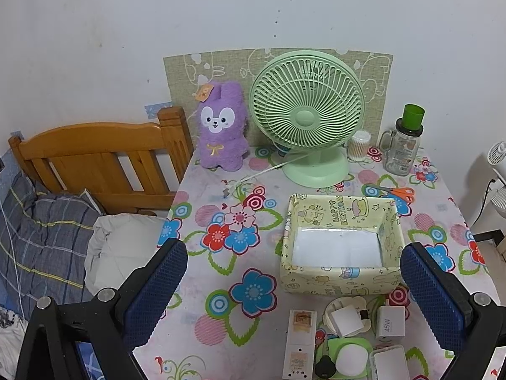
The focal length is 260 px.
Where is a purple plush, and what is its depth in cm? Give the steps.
Location: (221, 133)
Opposite edges: (221, 82), (223, 170)
Size in pixels = √((223 - 221)² + (170 - 82)²) = 88 px
True size ≈ 22.7 cm
Distance from the camera = focal length × true size / size in pixels = 260 × 22.7 / 88 = 67.1 cm
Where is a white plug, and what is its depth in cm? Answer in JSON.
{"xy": [345, 318], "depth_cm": 35.1}
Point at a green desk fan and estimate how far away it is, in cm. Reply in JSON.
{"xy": [305, 120], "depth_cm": 46.1}
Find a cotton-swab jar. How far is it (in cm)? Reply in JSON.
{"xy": [360, 145], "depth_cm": 67.3}
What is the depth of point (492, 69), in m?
0.596
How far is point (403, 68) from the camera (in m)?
0.618
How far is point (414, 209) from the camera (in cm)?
56.5
